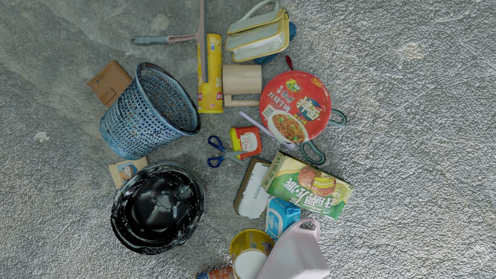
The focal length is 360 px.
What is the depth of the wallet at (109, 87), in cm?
101.0
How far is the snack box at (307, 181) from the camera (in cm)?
98.3
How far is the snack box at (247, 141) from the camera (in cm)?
99.5
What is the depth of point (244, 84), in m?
0.94
